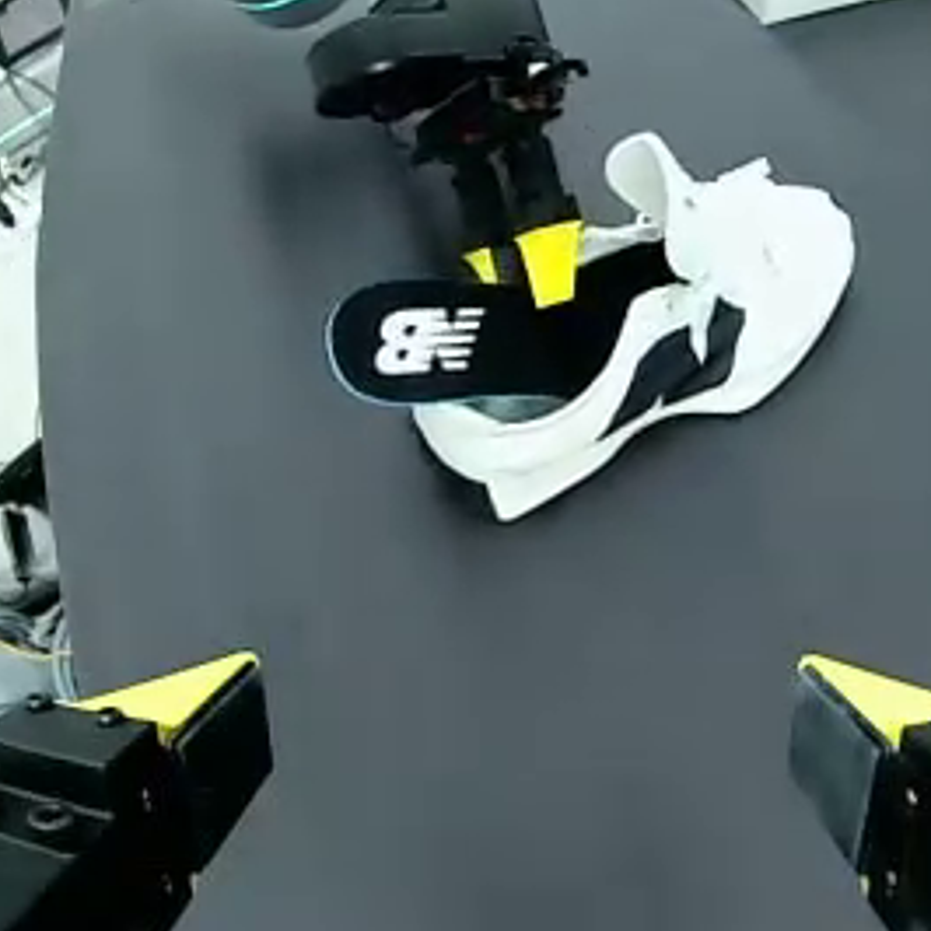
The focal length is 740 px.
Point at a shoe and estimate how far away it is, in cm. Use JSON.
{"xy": [740, 232], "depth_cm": 37.7}
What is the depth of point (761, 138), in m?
0.507
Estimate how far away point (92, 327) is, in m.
0.521
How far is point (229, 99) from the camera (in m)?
0.595
